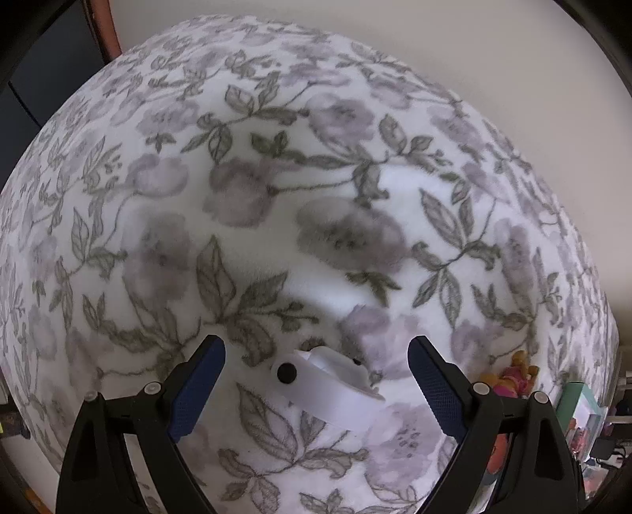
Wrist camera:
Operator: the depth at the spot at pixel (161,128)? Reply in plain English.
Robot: The distance between the camera and the spot at pixel (161,128) comes out to 163mm.
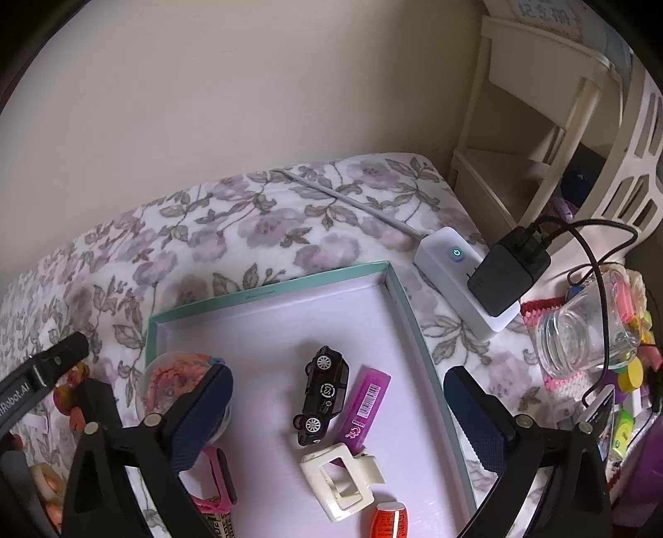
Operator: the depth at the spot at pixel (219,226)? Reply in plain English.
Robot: The distance between the camera and the spot at pixel (219,226) comes out to 281mm.
